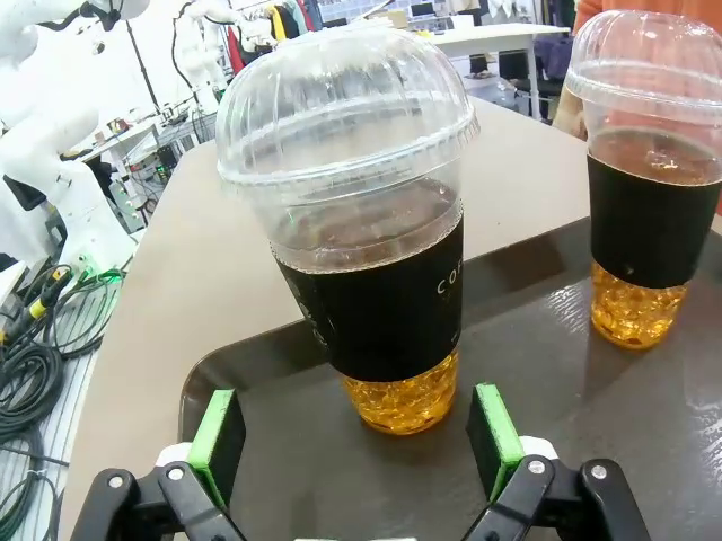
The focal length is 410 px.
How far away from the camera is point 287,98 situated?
8.9cm

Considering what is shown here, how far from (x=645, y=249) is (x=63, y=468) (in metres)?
0.63

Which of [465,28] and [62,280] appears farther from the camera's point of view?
[465,28]

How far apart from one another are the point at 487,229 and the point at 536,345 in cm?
14.0

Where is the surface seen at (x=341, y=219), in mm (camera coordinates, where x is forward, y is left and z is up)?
(102, 5, 15)

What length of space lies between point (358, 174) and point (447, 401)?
0.465ft

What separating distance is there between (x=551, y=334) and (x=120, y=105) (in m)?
2.66

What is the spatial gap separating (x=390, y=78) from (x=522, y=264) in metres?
0.20

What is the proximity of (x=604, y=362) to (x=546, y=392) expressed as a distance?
0.04 m

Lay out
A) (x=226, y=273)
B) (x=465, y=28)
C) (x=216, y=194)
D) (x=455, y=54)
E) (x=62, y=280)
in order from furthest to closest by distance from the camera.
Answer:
(x=465, y=28), (x=455, y=54), (x=62, y=280), (x=216, y=194), (x=226, y=273)

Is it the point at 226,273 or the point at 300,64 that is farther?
the point at 226,273

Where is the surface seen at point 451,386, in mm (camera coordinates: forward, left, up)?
(192, -44, -52)

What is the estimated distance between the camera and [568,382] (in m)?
0.20

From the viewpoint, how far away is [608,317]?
20.3 cm

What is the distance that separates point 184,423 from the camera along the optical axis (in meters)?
0.21

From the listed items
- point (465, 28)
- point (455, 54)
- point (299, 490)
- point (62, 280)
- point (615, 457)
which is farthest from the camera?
point (465, 28)

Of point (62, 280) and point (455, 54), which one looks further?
point (455, 54)

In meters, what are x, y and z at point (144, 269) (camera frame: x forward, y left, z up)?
(0.438, 0.256, 0.012)

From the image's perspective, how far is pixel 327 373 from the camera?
0.25 metres

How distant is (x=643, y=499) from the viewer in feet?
0.44

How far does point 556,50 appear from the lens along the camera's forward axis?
2352 millimetres

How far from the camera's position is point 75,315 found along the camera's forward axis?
2.276ft

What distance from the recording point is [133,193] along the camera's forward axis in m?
2.40
